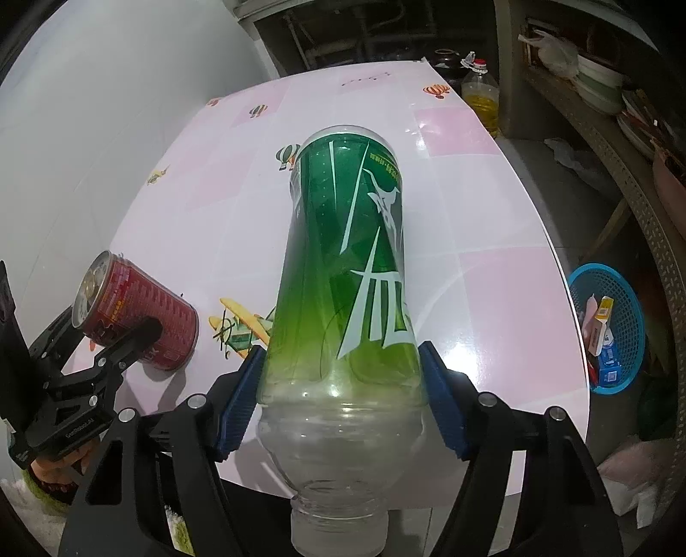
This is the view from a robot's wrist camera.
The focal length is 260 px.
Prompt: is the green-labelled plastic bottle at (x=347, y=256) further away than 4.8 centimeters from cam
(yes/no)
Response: yes

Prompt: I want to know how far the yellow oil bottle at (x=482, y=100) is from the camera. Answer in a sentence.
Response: Seen from the camera, the yellow oil bottle at (x=482, y=100) lies at a depth of 71.7 centimeters.

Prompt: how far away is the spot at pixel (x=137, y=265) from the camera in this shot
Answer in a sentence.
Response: In this image, the depth of the spot at pixel (x=137, y=265) is roughly 26.3 centimeters.

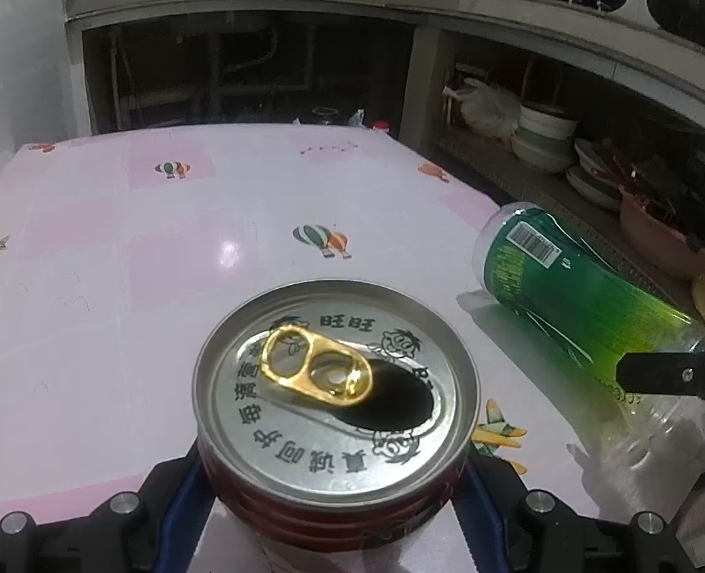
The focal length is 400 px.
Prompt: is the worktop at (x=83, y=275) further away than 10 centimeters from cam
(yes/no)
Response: yes

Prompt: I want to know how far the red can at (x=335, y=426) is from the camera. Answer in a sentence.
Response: Seen from the camera, the red can at (x=335, y=426) lies at a depth of 8.0 centimeters.

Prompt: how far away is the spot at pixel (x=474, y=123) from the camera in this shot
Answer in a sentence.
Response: In this image, the depth of the spot at pixel (x=474, y=123) is roughly 105.2 centimeters.

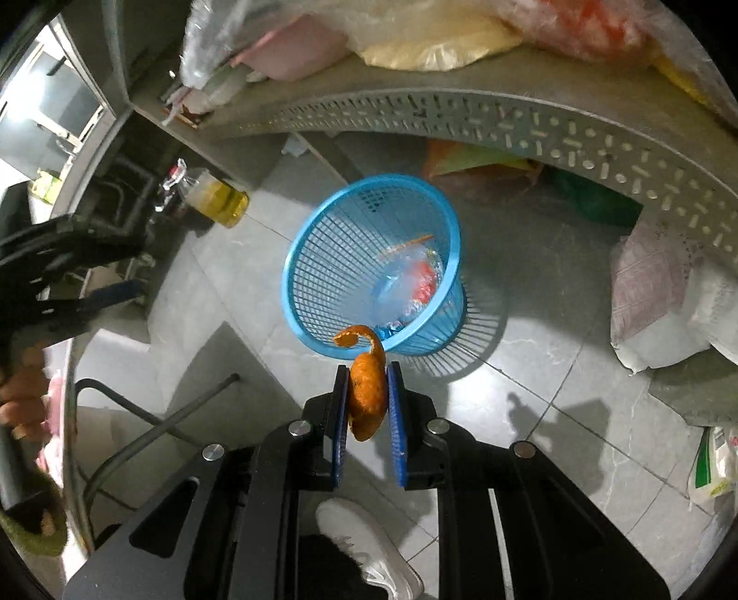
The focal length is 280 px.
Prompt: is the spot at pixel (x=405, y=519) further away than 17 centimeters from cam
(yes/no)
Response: yes

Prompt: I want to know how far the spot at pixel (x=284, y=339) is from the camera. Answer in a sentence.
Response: Seen from the camera, the spot at pixel (x=284, y=339) lies at a depth of 67.4 centimeters.

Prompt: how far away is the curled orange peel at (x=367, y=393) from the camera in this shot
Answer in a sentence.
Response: In this image, the depth of the curled orange peel at (x=367, y=393) is roughly 10.4 centimeters.

